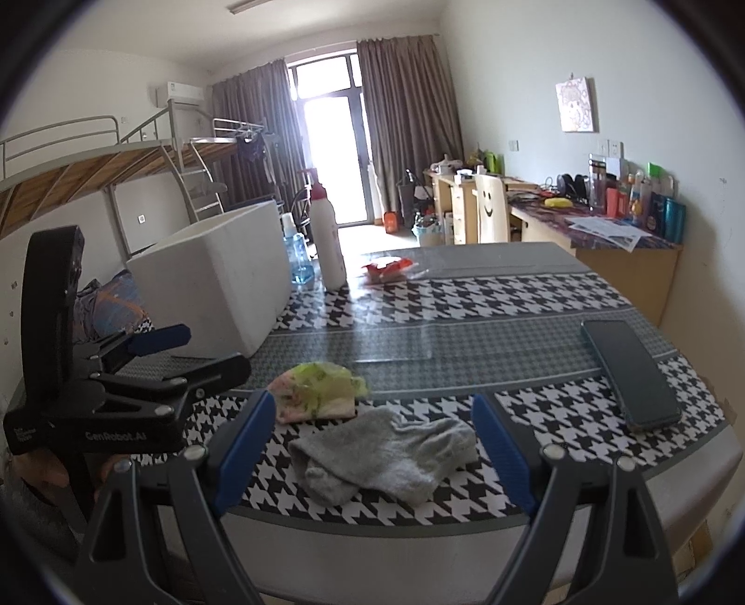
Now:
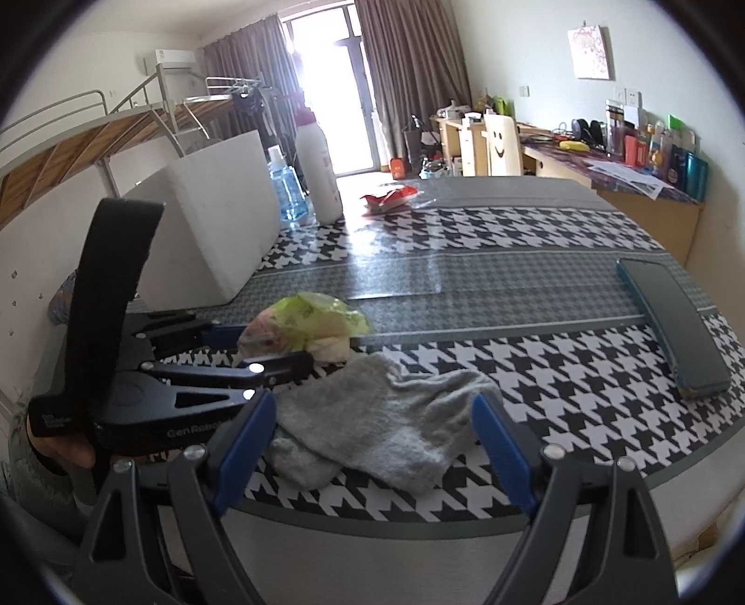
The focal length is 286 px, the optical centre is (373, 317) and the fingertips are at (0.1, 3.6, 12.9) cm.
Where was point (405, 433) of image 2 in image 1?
[405, 463]
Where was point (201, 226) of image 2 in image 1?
[232, 291]
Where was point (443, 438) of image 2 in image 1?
[433, 466]
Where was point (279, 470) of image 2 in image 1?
[312, 491]
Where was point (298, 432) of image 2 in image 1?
[327, 463]
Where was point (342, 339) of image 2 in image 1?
[348, 399]
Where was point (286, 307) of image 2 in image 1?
[303, 371]
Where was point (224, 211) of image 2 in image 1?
[250, 278]
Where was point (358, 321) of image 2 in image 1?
[360, 385]
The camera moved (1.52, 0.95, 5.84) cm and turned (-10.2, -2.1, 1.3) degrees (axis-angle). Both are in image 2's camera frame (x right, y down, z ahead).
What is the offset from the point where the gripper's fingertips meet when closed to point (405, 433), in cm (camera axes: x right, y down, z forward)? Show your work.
Same point in image 1: (405, 463)
Lens distortion: too large to triangulate
Estimated depth ≈ 13.3 cm
Right of the camera ≈ 1.6 cm
Down from the camera ≈ 5.8 cm
From the fingertips = (right, down, depth) - fingertips = (1.6, 5.8, 13.3) - (0.1, 3.6, 12.9) = (1.5, 2.2, 0.4) cm
Between the fingers? no
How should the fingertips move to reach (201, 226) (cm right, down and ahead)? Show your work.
Same point in image 1: (232, 291)
Lens distortion: too large to triangulate
Estimated depth ≈ 22.0 cm
Right of the camera ≈ -15.9 cm
Down from the camera ≈ -8.3 cm
From the fingertips = (right, down, depth) - fingertips = (-15.9, -8.3, 22.0) - (0.1, 3.6, 12.9) = (-16.0, -11.9, 9.1) cm
Between the fingers? no
